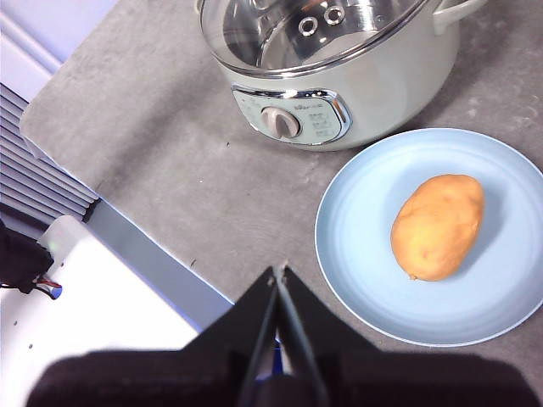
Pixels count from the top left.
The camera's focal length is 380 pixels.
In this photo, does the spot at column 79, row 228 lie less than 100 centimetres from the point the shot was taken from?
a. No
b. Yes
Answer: b.
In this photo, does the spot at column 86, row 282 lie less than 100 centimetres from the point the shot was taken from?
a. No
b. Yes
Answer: b.
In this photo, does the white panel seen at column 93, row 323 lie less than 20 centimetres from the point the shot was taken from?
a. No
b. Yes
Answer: a.
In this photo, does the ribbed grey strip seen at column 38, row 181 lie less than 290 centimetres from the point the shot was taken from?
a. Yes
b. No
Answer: a.
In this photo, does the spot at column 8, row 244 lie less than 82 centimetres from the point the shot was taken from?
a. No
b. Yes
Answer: b.
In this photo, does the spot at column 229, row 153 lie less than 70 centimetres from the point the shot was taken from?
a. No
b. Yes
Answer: b.
